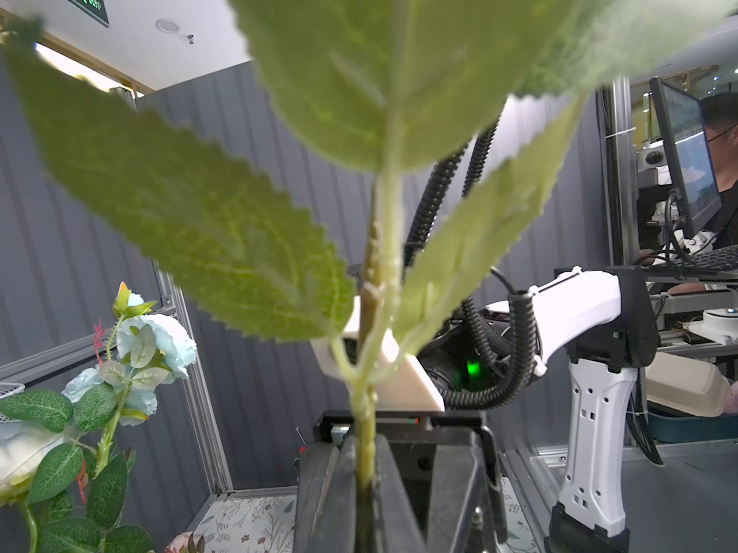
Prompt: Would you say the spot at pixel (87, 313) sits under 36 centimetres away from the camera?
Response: No

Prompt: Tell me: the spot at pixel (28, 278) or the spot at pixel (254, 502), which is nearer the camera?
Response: The spot at pixel (28, 278)

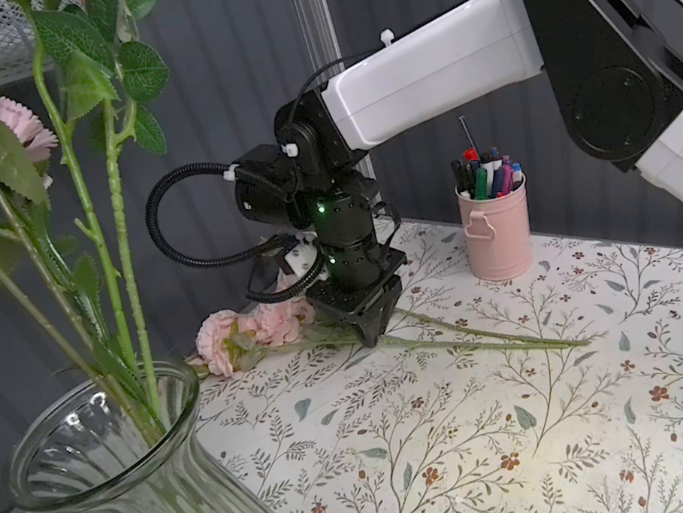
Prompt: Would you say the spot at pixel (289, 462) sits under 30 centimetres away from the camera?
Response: No

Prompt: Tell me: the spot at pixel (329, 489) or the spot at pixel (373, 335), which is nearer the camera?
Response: The spot at pixel (329, 489)

